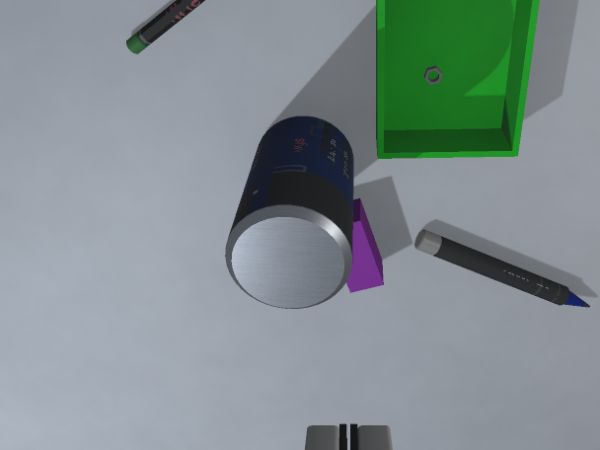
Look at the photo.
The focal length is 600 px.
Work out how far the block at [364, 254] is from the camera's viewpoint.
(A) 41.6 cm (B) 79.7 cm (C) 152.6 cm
A
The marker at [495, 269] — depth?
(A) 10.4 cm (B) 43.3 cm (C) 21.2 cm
B
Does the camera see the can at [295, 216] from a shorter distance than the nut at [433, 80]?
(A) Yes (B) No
A
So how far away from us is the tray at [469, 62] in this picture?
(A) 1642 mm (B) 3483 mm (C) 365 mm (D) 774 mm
C
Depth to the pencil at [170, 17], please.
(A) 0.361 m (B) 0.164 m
A
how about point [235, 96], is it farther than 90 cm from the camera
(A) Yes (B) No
B
